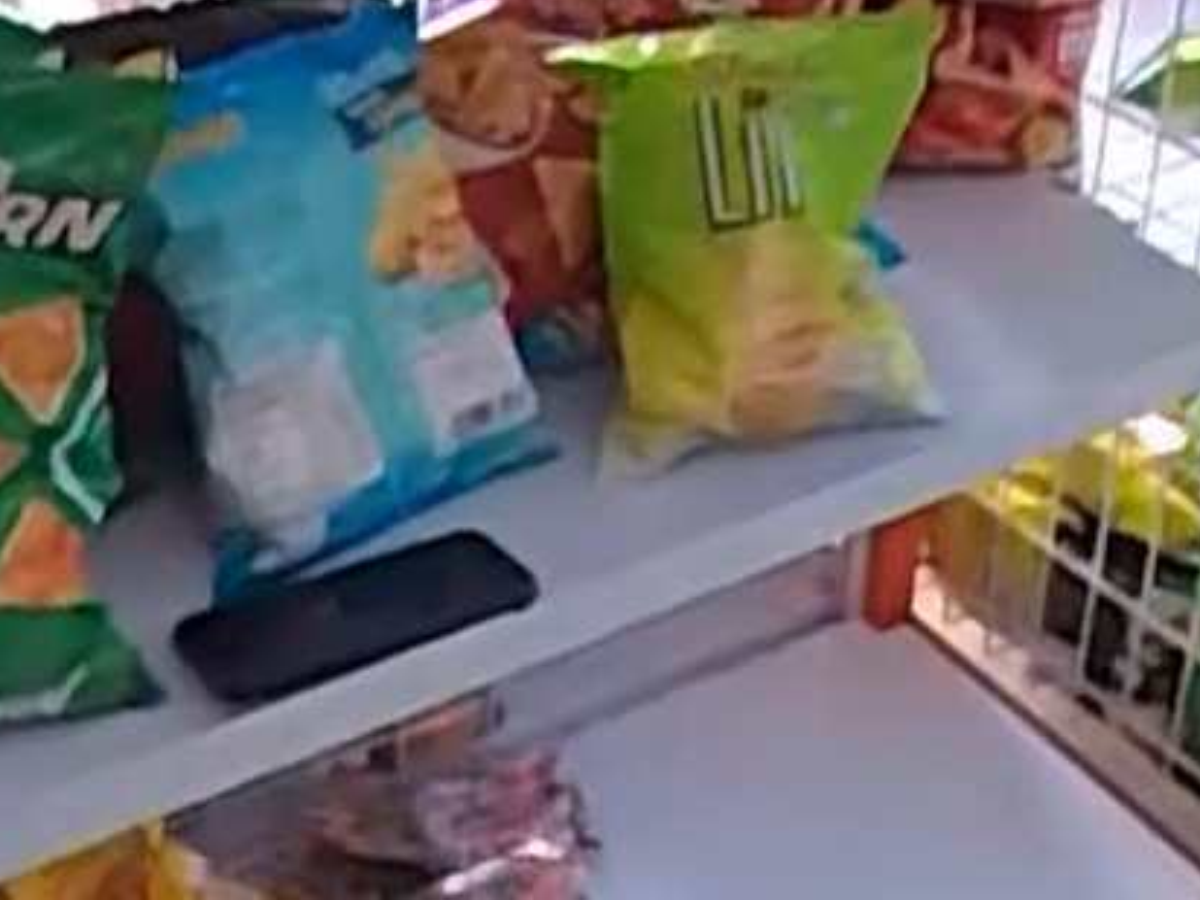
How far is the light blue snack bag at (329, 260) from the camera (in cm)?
98.8
